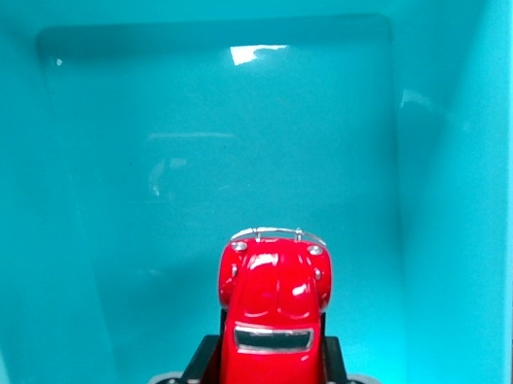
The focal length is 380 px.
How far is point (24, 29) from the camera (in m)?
0.181
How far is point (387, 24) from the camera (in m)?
0.227
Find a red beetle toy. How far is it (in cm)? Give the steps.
Position in the image: (274, 269)
Opposite edges: (223, 334), (322, 336)
Span in the image = sqrt((322 - 223)^2 + (336 - 334)^2) = 99 px
True span ≈ 3.6 cm
Distance = focal length * true span / span in the image = 380 * 3.6 / 99 = 13.8 cm
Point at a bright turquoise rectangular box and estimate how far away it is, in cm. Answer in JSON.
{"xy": [162, 121], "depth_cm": 20.8}
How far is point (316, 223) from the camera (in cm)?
24.0
